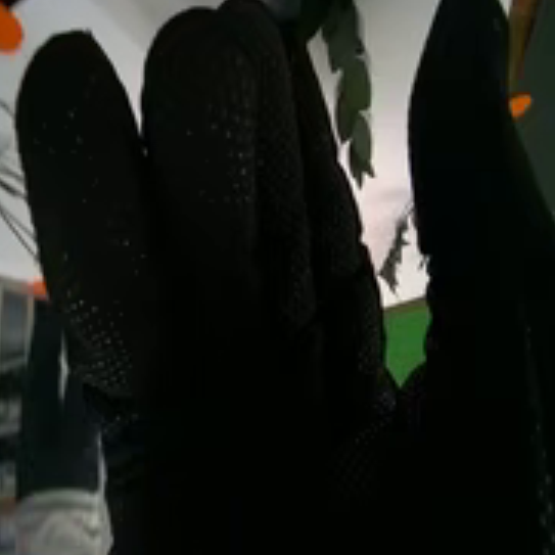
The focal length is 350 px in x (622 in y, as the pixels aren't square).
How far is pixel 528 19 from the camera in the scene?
13.2cm

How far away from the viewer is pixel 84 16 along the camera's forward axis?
0.110 m

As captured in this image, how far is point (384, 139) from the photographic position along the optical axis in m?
0.181

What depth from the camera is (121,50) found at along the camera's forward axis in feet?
0.398

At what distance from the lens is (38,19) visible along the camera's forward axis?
10.8 centimetres

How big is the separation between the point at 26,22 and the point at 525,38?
0.185 meters

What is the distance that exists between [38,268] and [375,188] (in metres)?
0.226

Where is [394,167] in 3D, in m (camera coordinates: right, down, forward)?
(0.069, -0.037, 0.202)

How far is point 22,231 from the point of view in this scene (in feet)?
0.646

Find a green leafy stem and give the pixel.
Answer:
(348,62)

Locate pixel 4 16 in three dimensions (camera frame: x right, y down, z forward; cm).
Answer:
(-8.5, -4.6, 10.6)

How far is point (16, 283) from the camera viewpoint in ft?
0.814

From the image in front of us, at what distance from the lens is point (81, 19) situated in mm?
111

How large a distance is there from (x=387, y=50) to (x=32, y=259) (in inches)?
8.87

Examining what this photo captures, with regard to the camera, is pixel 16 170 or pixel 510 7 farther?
pixel 16 170

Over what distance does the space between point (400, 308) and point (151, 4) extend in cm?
41.2
